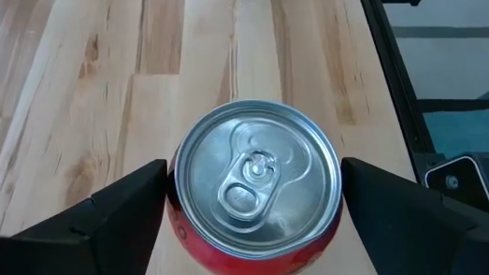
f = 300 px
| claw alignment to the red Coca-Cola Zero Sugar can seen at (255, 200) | Left by 0.1 cm and down by 0.3 cm |
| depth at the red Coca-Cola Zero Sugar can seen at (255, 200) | 9.9 cm |
